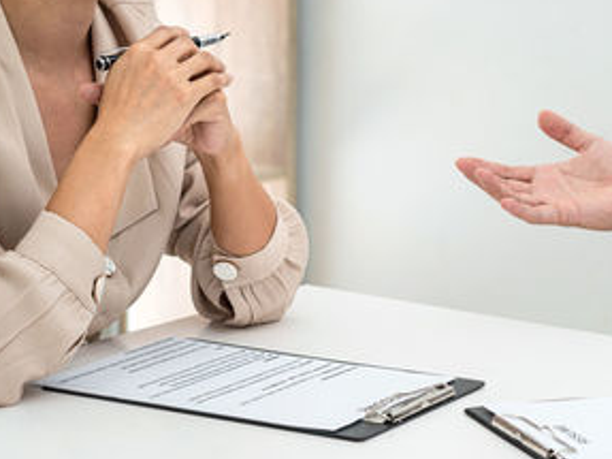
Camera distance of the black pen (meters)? 1.33
